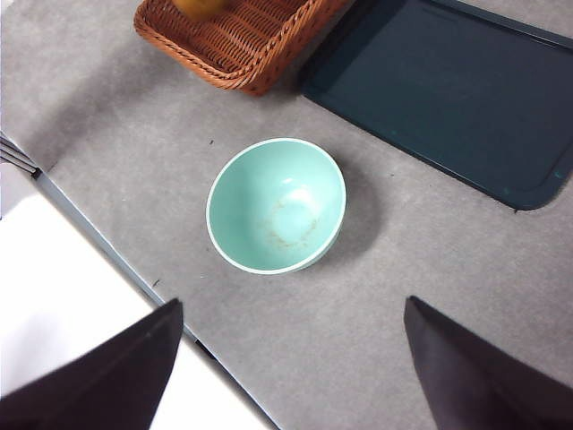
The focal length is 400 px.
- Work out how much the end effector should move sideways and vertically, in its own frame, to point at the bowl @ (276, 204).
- 17 millimetres to the left; 60 millimetres down
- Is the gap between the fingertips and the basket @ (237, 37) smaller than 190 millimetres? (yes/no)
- no
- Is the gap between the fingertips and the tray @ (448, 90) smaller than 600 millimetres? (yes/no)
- yes
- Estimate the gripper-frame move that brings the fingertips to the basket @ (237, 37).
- 66 millimetres to the left; 93 millimetres up; 415 millimetres forward
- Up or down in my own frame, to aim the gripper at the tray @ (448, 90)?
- up
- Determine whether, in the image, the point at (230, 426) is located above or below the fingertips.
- below
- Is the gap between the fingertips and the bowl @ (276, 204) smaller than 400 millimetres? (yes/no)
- yes
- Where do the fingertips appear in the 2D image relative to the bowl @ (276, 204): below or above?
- below
